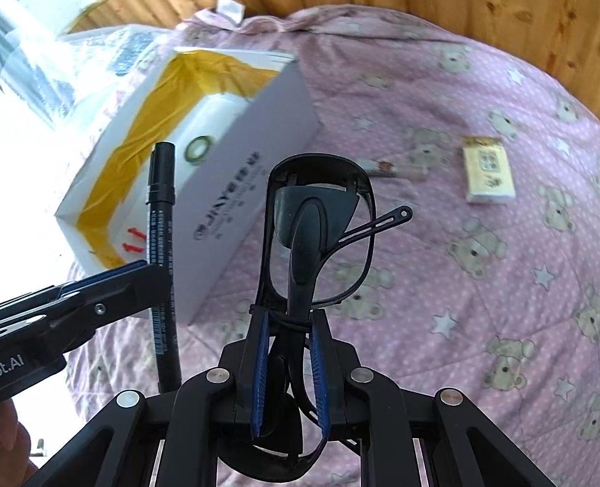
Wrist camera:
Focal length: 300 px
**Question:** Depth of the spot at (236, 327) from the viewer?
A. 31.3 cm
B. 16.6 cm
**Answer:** A

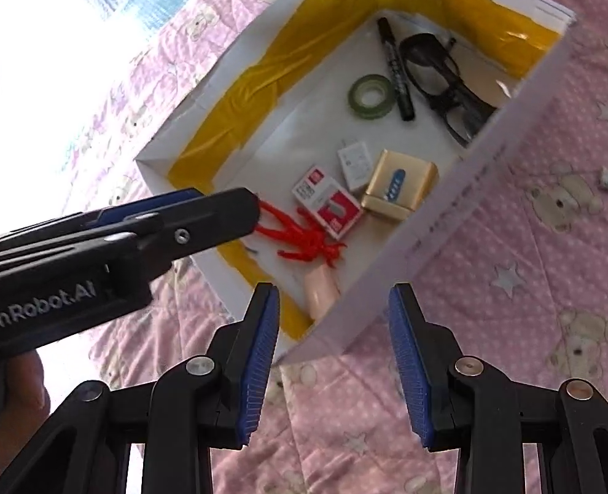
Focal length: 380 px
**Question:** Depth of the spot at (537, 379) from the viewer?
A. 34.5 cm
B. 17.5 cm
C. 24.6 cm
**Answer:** C

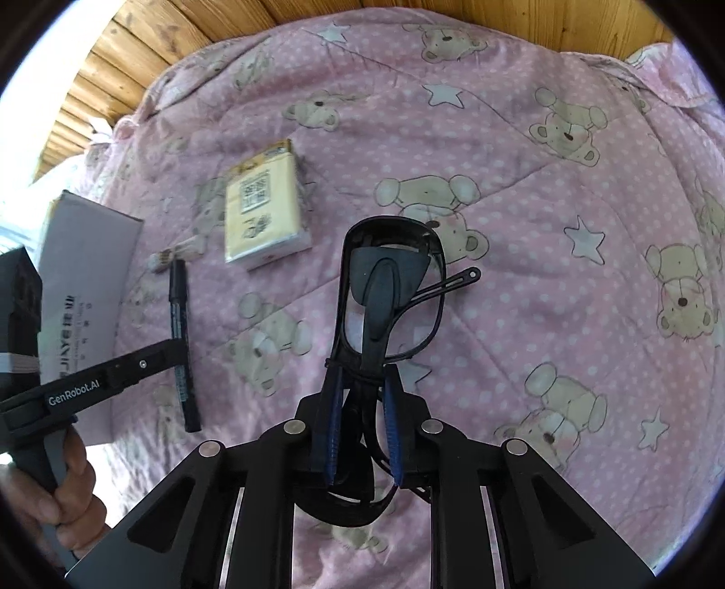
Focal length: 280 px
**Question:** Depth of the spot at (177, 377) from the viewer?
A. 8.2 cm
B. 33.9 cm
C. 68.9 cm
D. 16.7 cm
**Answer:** D

